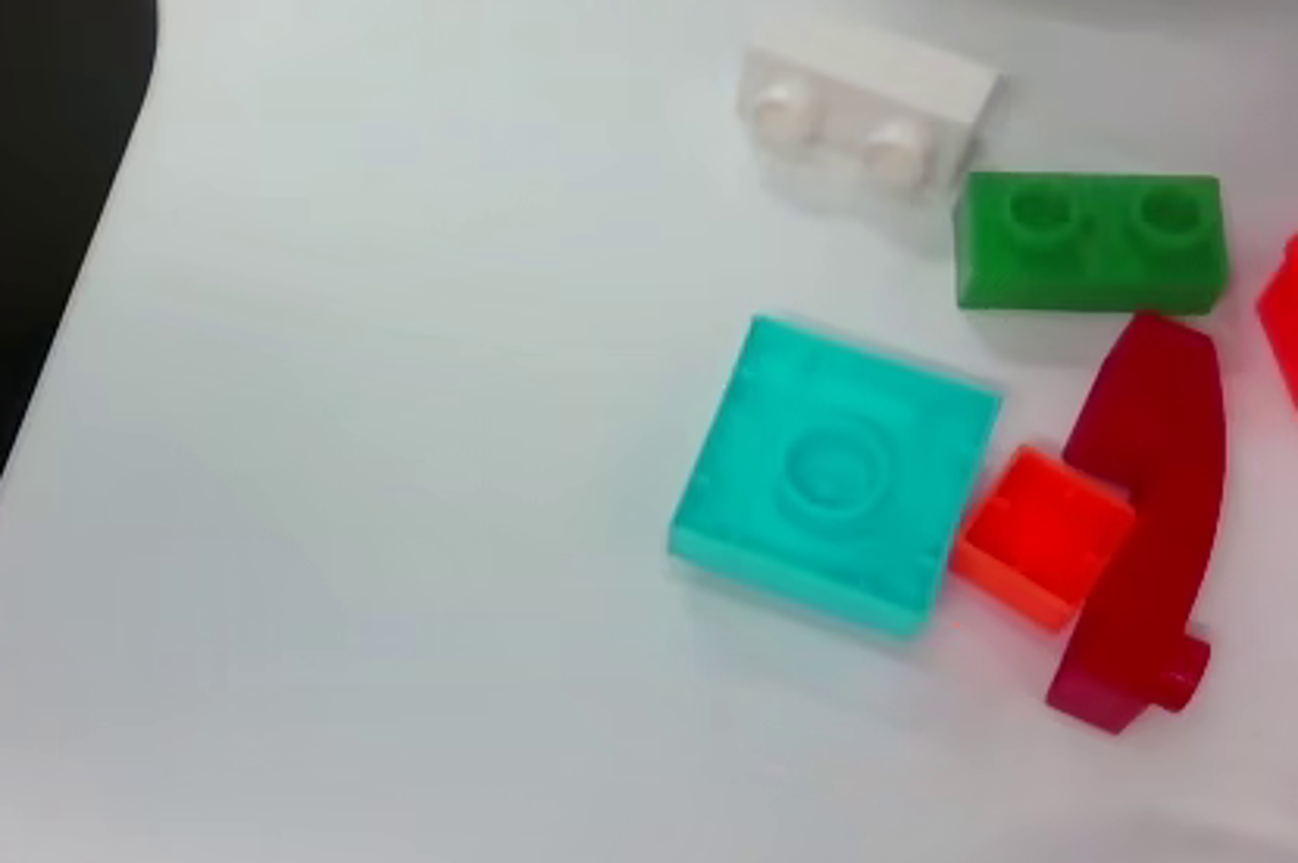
How wide must the gripper open to fit around the teal block at x=842, y=451 in m? Number only. -> 0.030
